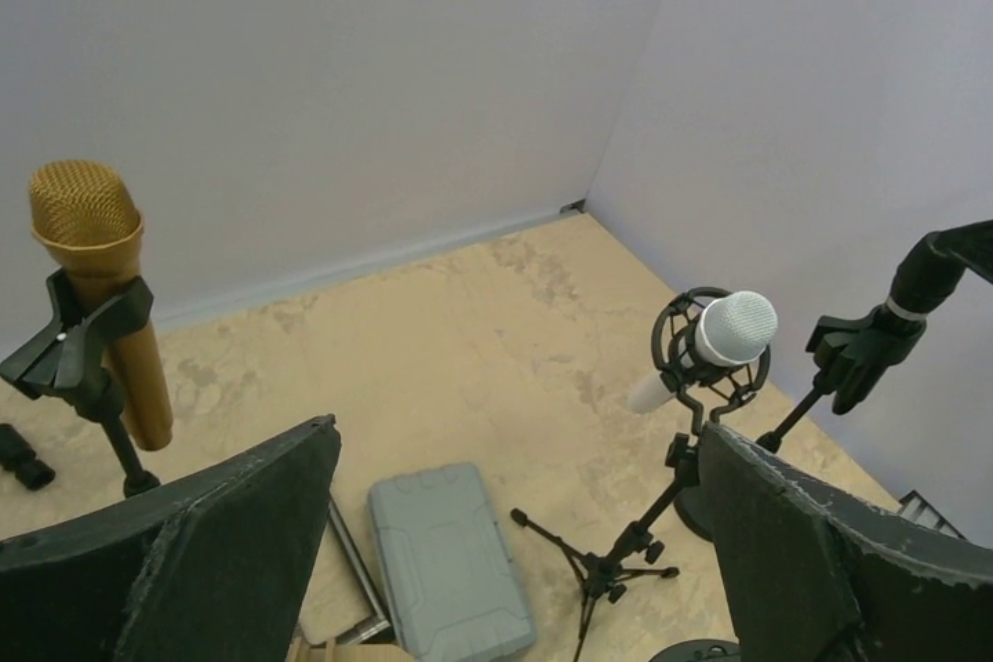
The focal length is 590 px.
Holding the camera still, in which sideways direction must the white microphone located at (x=734, y=324) be moved to be centred in the image? left
Considering only the image's vertical axis, to reach the gold microphone located at (x=88, y=226), which way does the stand located at (x=53, y=368) need to move? up
Is the gold microphone located at (x=88, y=226) right or left of the gripper's fingertips from this viewpoint? left
Is advancing the gripper 9 centimeters too little to take its fingertips up to the white microphone located at (x=734, y=324)? (Y/N) Y
On the image's horizontal axis, does the stand located at (x=53, y=368) fall left or right of the white microphone located at (x=734, y=324)? left
Would 4.6 centimeters of travel straight ahead put the fingertips short of the stand located at (x=53, y=368)? (Y/N) Y
